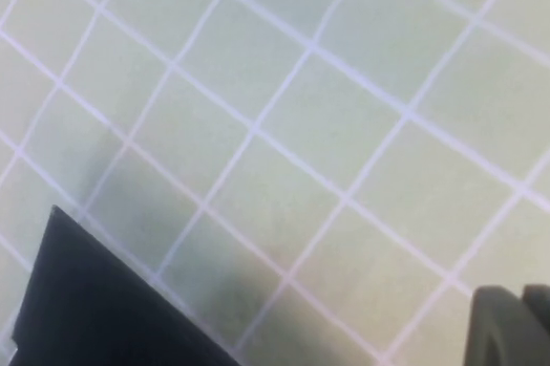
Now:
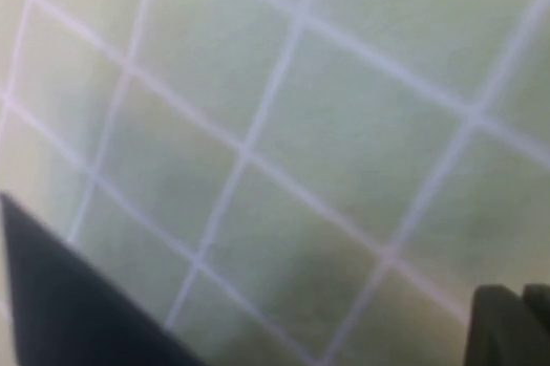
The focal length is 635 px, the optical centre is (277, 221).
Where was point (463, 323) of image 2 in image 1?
[327, 321]
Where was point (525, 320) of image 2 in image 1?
on the gripper
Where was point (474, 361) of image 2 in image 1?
on the gripper
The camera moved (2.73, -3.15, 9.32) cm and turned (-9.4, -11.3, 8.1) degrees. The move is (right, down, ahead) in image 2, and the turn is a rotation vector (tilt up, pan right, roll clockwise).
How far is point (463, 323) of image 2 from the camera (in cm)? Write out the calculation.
Match in image 1: (327, 321)
Lens distortion: small
Corrected for the turn = (327, 321) rotated by (9.4, 11.3, -8.1) degrees = (462, 200)
Disparity in y = 200 - 323 = -123 px
Pixels from centre = 200 - 221 = -21 px
Depth = (focal length · move down - pixels from centre · move ahead) / disparity = (635 · (-3.15) - (-21) · 9.32) / (-123) = (-2000.25 - (-195.72)) / (-123) = -1804.53 / (-123) = 14.7 cm
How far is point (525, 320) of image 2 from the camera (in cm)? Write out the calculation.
Match in image 1: it moves with the camera, so can't triangulate
Estimated depth ≈ 10.2 cm
